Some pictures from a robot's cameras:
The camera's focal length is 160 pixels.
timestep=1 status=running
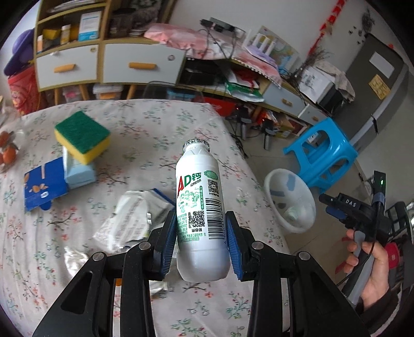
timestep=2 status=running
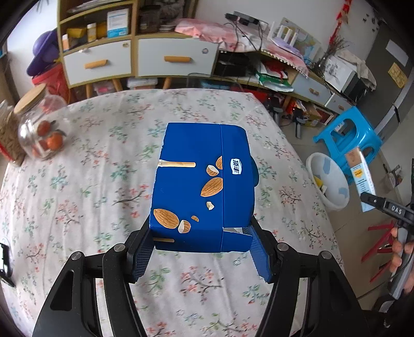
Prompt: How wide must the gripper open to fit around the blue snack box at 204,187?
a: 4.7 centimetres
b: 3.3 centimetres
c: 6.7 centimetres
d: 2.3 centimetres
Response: c: 6.7 centimetres

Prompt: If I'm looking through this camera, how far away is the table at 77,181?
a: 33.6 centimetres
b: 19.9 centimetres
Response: b: 19.9 centimetres

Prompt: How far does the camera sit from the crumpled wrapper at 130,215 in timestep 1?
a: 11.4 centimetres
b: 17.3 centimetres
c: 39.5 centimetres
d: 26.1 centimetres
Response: b: 17.3 centimetres

